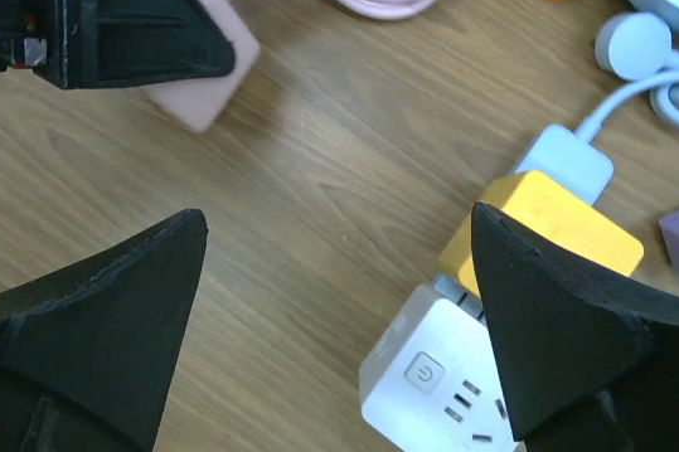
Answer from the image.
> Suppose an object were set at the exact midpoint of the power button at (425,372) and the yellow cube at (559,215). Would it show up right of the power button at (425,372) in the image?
Yes.
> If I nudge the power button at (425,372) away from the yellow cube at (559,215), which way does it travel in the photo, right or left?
Left.
